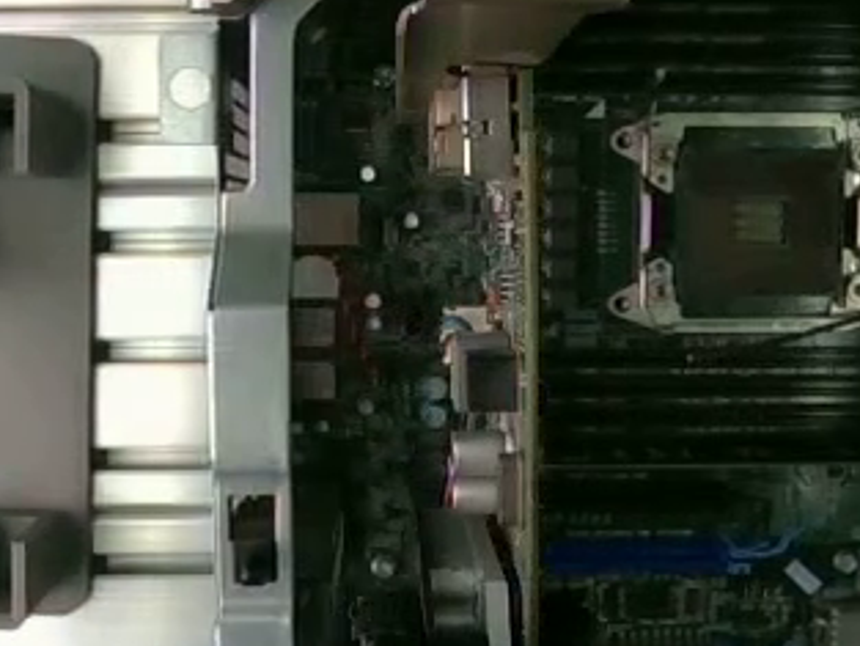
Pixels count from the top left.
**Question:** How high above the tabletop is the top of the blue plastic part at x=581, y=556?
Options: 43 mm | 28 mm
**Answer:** 28 mm

